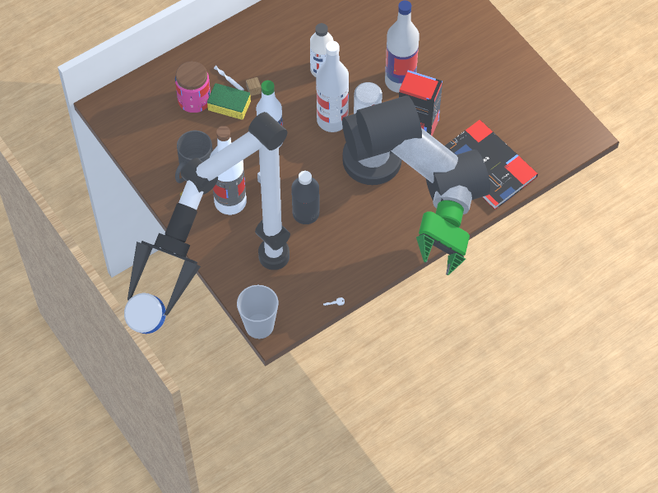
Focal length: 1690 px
Tell me the distance from the viewpoint to the book located at (497, 161). (in m) Just the number.
4.02

From where this photo was taken, how far away is the box located at (423, 98), in m? Just the number.
3.93

Can you tell if pixel (186, 264) is closer to the camera than pixel (53, 281)? (Y/N)
Y

How far does the jar located at (192, 86) lie from the point of view of this shot, in m? Just the number.
4.01

